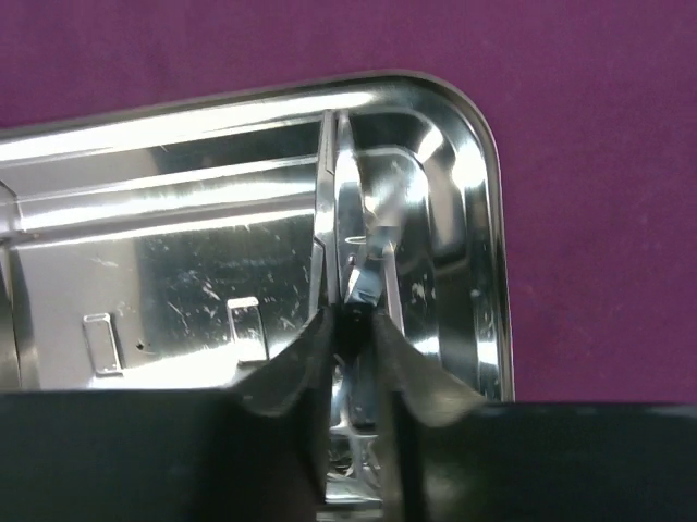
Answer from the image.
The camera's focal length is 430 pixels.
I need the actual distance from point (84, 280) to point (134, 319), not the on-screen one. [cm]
2.4

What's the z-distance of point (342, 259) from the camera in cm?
14.1

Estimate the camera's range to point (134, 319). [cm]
16.1

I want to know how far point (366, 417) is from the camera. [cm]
15.1

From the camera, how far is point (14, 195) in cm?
15.5

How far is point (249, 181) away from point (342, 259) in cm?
4.2

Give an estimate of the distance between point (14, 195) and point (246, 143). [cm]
9.0

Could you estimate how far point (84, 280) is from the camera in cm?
16.0

